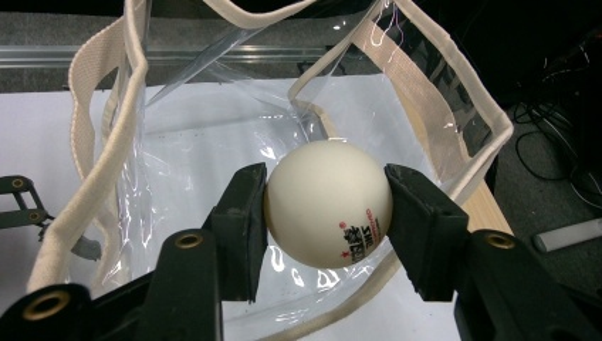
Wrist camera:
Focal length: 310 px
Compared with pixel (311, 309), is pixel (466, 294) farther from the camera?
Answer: no
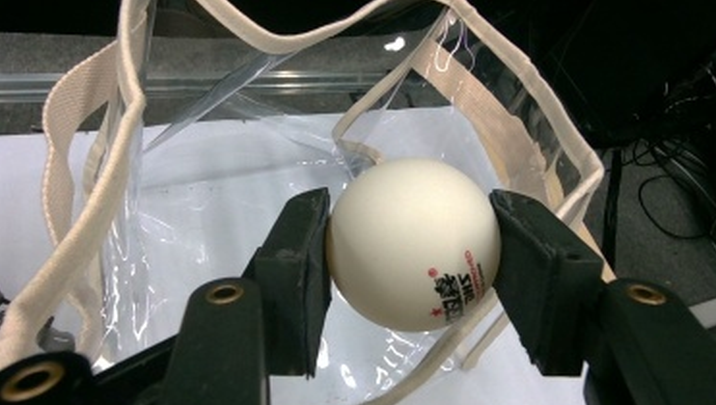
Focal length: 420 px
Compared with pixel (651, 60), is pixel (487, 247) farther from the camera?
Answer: no
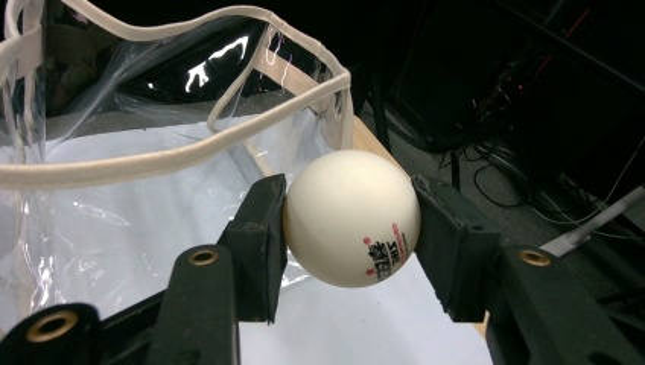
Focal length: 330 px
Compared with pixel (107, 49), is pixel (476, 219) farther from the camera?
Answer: no
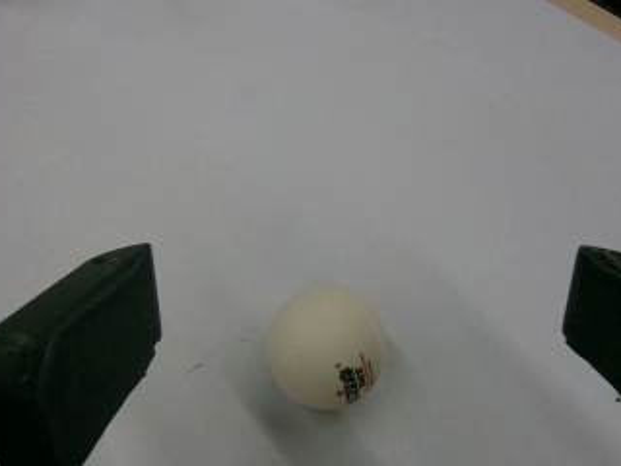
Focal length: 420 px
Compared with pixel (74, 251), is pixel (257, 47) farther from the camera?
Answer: yes
